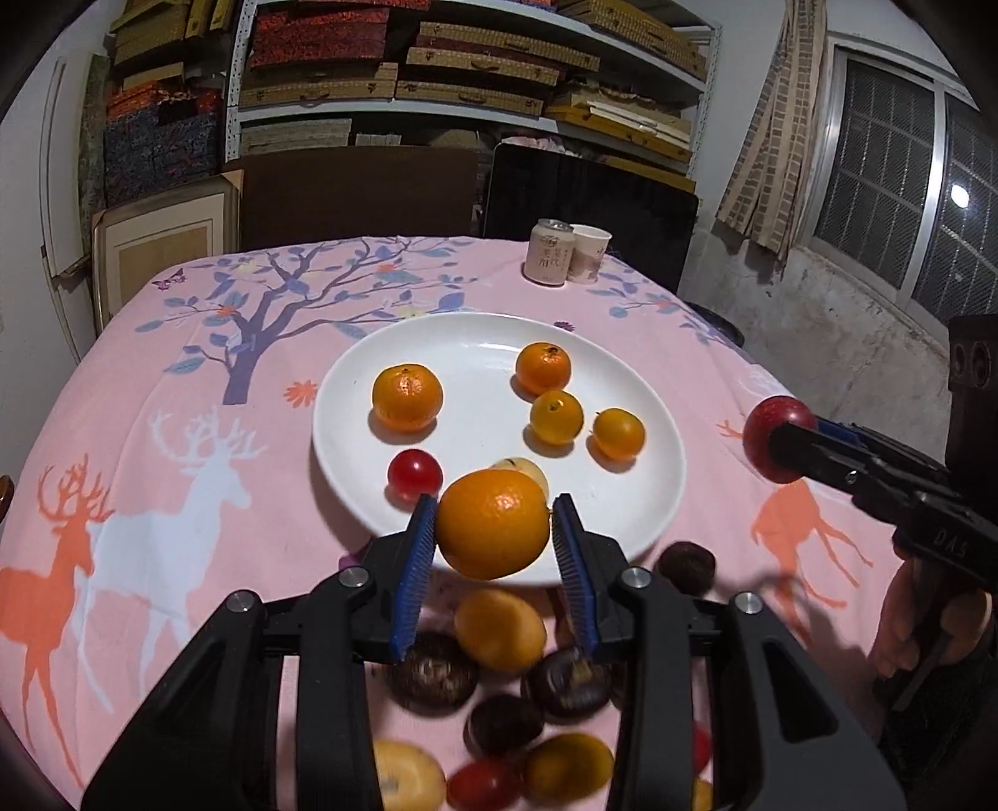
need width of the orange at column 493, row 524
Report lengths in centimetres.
My estimate is 3.5 cm.

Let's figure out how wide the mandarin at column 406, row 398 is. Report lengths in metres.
Approximately 0.046 m.

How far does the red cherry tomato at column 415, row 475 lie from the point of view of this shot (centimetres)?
Around 20.3 cm.

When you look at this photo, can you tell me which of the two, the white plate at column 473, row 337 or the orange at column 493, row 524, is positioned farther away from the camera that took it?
The more distant is the white plate.

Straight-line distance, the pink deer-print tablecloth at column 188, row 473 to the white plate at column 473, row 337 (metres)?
I'd say 0.264 m.

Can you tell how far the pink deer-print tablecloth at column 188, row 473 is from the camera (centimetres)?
Looks like 19.6 cm.

